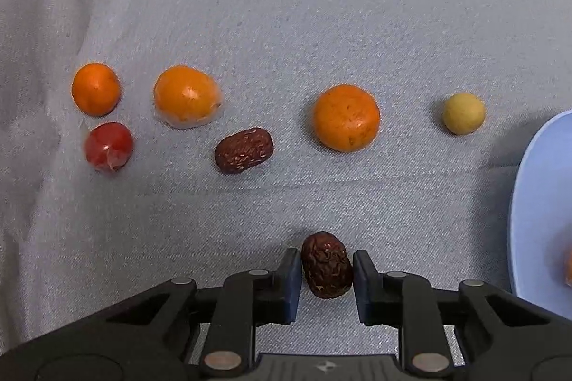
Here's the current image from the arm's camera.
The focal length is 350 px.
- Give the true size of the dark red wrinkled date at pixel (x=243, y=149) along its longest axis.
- 0.034 m.
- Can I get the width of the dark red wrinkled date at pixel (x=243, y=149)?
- 0.021 m.
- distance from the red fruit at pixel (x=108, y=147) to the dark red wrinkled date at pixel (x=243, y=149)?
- 0.086 m.
